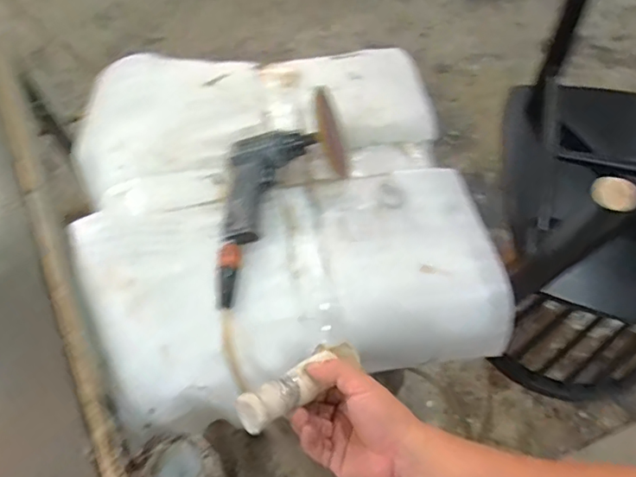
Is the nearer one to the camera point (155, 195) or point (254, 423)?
point (254, 423)

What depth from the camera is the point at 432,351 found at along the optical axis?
66.2 cm

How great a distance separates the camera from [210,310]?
62.7 centimetres

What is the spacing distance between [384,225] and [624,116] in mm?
687

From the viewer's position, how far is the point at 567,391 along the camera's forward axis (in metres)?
1.08

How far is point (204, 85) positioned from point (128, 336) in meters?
0.37

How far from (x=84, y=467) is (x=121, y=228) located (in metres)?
0.28

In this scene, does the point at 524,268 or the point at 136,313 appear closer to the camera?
the point at 136,313

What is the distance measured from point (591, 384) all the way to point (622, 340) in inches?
5.77

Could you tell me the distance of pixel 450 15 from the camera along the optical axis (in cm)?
172.8

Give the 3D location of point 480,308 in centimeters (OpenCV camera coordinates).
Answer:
(19.8, 8.6, 64.5)

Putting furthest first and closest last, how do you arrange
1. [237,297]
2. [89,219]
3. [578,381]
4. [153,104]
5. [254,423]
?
[578,381]
[153,104]
[89,219]
[237,297]
[254,423]

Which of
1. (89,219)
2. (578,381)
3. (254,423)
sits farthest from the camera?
(578,381)

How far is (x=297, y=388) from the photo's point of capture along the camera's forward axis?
1.525ft

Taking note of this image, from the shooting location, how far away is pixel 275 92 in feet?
2.59

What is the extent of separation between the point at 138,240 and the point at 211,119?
0.21 m

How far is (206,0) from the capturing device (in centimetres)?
166.8

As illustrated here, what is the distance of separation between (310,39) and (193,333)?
1.33 meters

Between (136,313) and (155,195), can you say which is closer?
(136,313)

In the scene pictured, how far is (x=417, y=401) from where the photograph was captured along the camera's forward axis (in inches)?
50.30

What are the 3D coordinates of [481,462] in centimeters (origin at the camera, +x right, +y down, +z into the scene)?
(12.6, 17.3, 41.0)

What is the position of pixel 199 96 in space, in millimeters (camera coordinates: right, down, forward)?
(-169, -203, 782)

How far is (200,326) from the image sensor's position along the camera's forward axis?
626 mm
